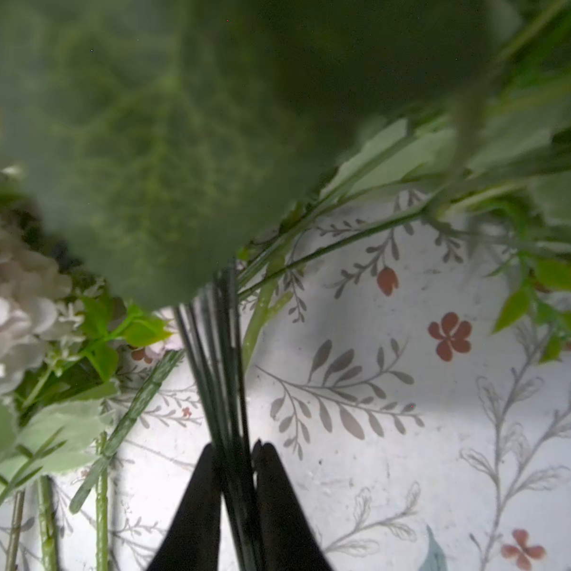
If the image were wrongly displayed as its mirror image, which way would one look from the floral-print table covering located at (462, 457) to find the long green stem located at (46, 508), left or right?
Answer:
Right
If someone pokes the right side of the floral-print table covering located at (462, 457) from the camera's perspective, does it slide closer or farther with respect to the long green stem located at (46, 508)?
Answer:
Closer
